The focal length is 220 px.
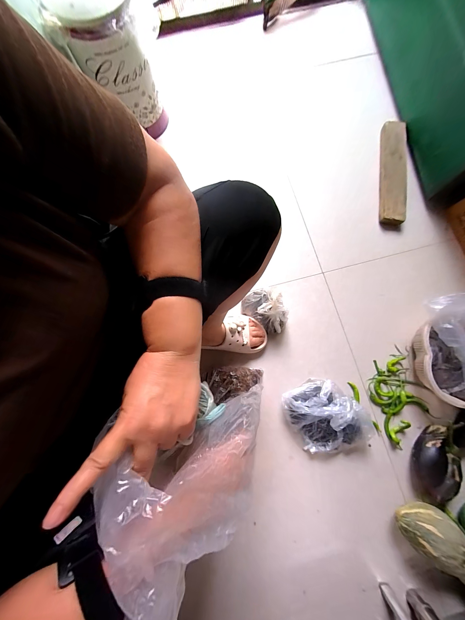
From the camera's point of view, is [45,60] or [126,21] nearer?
[45,60]

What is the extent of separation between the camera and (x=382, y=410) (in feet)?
2.016

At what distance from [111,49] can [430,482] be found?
1355 millimetres

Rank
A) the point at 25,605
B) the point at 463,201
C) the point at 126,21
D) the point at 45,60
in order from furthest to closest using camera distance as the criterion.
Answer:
the point at 463,201, the point at 126,21, the point at 25,605, the point at 45,60

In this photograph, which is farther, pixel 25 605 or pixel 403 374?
pixel 403 374

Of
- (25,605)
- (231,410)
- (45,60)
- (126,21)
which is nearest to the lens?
(45,60)

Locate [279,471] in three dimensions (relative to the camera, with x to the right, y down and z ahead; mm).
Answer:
(125, 428, 584)

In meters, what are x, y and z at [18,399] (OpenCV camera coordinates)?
(-0.147, 0.061, 0.151)

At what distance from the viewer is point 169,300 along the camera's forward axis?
0.722 ft

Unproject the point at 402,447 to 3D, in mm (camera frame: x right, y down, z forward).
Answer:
(465, 375, 601)

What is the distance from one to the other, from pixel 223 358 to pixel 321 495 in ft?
1.447

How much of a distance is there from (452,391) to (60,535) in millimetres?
850

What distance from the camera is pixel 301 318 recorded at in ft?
2.198

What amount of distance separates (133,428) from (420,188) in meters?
1.017

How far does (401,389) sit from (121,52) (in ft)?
3.876

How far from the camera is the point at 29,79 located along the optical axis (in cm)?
12.3

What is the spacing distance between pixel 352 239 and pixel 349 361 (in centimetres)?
39.2

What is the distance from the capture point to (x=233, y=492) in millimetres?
250

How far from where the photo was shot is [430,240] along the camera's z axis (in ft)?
2.292

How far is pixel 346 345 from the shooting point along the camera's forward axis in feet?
2.144

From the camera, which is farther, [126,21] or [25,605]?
[126,21]

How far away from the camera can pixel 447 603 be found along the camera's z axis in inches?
20.08

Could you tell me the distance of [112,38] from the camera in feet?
1.787
